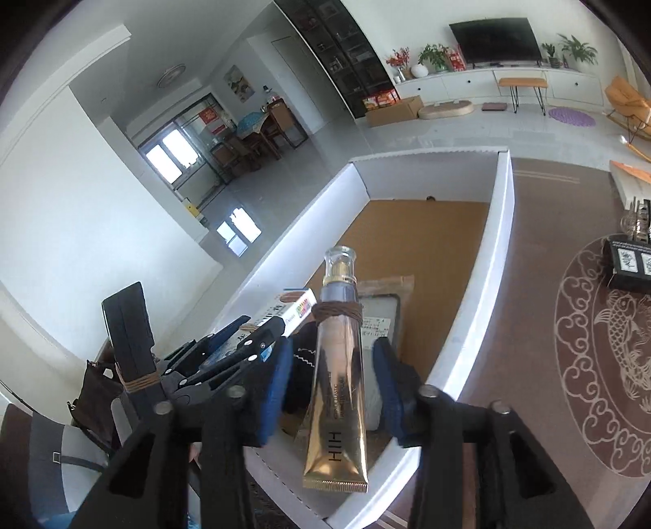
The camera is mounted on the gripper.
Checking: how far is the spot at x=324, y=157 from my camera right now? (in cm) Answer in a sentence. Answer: The range from the camera to the spot at x=324, y=157 is 287.3 centimeters.
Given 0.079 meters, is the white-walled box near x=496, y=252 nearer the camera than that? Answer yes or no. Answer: no
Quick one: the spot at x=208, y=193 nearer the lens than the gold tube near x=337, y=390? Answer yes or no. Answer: no
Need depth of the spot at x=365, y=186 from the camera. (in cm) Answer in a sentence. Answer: Along the camera's viewing axis, the spot at x=365, y=186 is 48.9 centimeters out.
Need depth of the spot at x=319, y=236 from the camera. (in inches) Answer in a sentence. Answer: The camera sees the spot at x=319, y=236 at a depth of 18.0 inches.
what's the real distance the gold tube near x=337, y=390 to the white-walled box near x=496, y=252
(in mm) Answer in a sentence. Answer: The gold tube near x=337, y=390 and the white-walled box near x=496, y=252 sit about 178 millimeters from each other.
